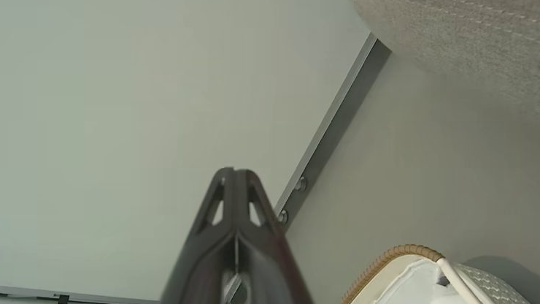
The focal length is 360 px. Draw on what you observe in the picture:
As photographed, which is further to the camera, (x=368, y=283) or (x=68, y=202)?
(x=68, y=202)

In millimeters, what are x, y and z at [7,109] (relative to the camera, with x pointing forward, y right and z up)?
(529, -428, 70)

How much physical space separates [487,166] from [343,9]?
333 millimetres

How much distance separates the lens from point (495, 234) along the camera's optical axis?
19.02 inches

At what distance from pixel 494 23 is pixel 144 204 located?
0.664 metres

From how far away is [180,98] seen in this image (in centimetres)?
62.4

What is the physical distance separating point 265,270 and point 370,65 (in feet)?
2.447

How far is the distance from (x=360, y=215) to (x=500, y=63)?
517mm

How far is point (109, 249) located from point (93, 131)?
0.292 metres

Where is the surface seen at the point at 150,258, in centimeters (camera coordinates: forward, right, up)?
(79.4, -27.4, -24.6)

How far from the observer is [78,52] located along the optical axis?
530mm

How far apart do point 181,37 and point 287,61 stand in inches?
7.62

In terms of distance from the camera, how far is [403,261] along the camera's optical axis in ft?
1.426

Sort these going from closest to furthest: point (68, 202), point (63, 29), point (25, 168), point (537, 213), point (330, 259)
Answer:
point (537, 213) < point (63, 29) < point (25, 168) < point (68, 202) < point (330, 259)

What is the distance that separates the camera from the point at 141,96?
601mm

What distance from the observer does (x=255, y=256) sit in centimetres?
7.4

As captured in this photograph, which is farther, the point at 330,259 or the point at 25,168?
the point at 330,259

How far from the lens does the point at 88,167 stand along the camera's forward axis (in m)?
0.636

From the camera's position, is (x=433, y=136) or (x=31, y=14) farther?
(x=433, y=136)

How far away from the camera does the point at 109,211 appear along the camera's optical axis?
699 millimetres

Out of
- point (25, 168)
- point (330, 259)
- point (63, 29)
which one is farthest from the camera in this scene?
point (330, 259)

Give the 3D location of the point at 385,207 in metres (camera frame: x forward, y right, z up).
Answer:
(0.647, 0.198, -0.096)

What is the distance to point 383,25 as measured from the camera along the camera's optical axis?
0.313 m
